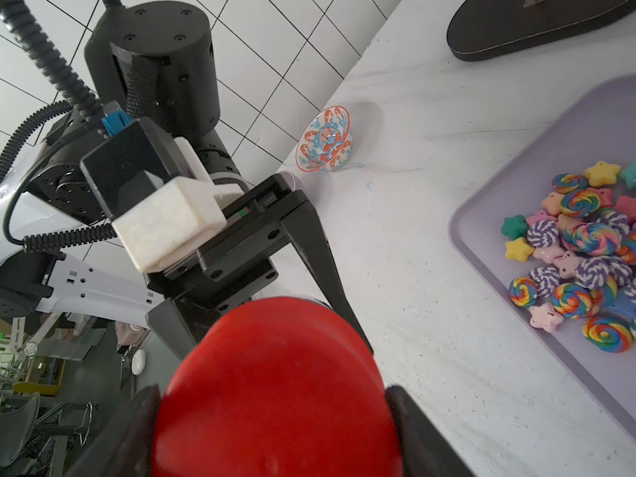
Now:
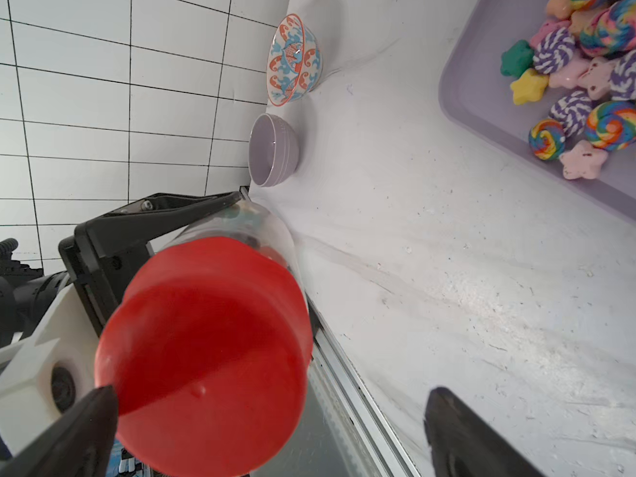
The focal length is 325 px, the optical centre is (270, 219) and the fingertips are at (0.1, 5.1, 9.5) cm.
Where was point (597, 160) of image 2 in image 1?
[555, 320]
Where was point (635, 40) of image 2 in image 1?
[598, 251]
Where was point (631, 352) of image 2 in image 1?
[548, 472]
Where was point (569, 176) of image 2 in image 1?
[533, 324]
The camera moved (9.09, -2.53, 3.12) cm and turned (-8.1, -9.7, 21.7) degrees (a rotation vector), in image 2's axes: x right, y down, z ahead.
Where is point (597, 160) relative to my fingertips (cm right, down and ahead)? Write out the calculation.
Match in image 1: (555, 320)
Lens distortion: small
With the camera's turn undone = (555, 320) rotated by (8.1, 9.7, -21.7) degrees = (678, 144)
Disparity in x = 678 - 597 = 81 px
Pixels from centre = 678 - 270 = 408 px
Depth = (focal length * move right - pixels from centre * move ahead) / disparity = (325 * 9.09 - 408 * 3.12) / 81 = (2954.25 - 1272.96) / 81 = 1681.29 / 81 = 20.8 cm
Right of the camera ~ 21.0 cm
Down from the camera ~ -3.5 cm
Offset = (right, down, depth) - fingertips = (21.0, -3.5, 20.8) - (0.1, 5.1, 9.5) = (20.9, -8.6, 11.3) cm
Between the fingers? no
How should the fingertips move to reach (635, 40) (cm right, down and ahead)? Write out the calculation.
Match in image 1: (598, 251)
Lens distortion: small
With the camera's turn undone = (598, 251) rotated by (8.1, 9.7, -21.7) degrees = (719, 41)
Disparity in x = 719 - 635 = 84 px
Pixels from centre = 719 - 270 = 449 px
Depth = (focal length * move right - pixels from centre * move ahead) / disparity = (325 * 9.09 - 449 * 3.12) / 84 = (2954.25 - 1400.88) / 84 = 1553.37 / 84 = 18.5 cm
Right of the camera ~ 20.9 cm
Down from the camera ~ -9.5 cm
Offset = (right, down, depth) - fingertips = (20.9, -9.5, 18.5) - (0.1, 5.1, 9.5) = (20.8, -14.6, 9.0) cm
Between the fingers? no
